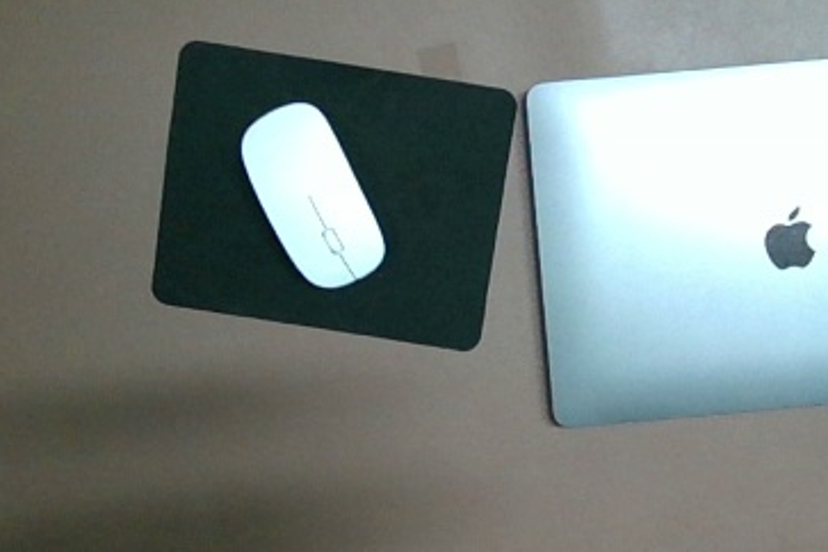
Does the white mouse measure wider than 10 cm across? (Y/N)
N.
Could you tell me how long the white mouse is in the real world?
I'd say 11.1 cm.
